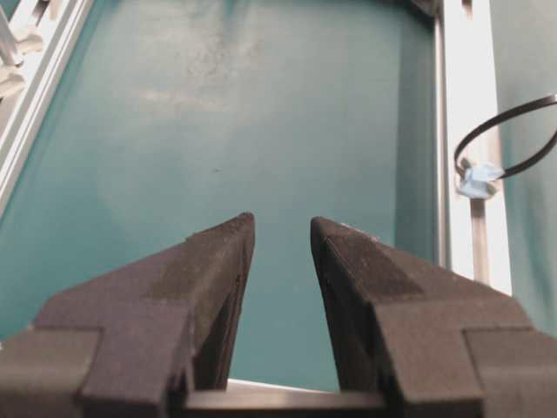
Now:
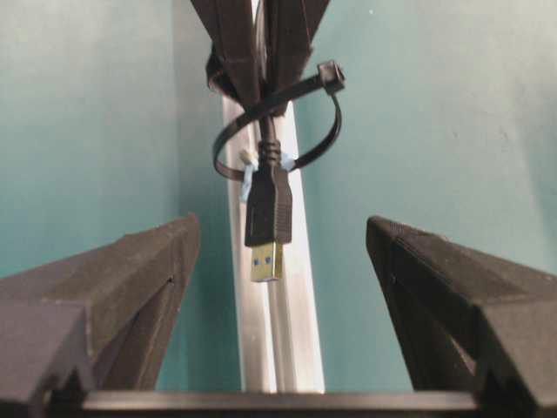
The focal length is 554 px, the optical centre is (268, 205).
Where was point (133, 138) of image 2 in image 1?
[364, 146]
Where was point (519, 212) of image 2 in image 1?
out of view
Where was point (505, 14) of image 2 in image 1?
out of view
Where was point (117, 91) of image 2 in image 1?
[355, 113]
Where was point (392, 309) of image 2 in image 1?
on the gripper
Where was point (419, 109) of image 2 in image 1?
out of view
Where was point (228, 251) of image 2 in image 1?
[429, 237]
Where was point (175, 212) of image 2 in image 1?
[391, 202]
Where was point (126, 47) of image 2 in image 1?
[363, 85]
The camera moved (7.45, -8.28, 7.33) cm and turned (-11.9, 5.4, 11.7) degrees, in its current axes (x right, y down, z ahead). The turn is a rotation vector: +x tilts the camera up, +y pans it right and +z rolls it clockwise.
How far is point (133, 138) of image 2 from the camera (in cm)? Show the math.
Match in image 1: (364, 146)
Lens distortion: small
Without the rotation = (364, 146) rotated by (11.9, -5.4, -11.7) degrees = (288, 13)
Parallax in x = 288 − 133 = 155 px
Pixels from centre = 288 − 268 = 20 px
Depth = (focal length × move right − pixels from centre × move ahead) / parallax = (554 × 7.45 − 20 × 7.33) / 155 = (4127.3 − 146.6) / 155 = 3980.7 / 155 = 25.7 cm
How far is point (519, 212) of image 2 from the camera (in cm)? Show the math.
Match in image 1: out of view, so can't triangulate
Depth by eye ≈ 25.6 cm
